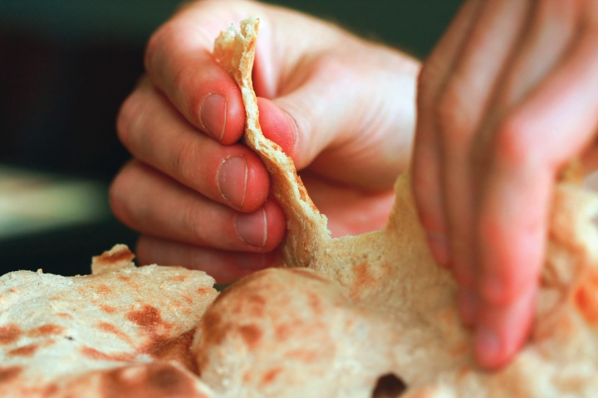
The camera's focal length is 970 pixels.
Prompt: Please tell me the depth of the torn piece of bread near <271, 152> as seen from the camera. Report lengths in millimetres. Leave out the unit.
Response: 266

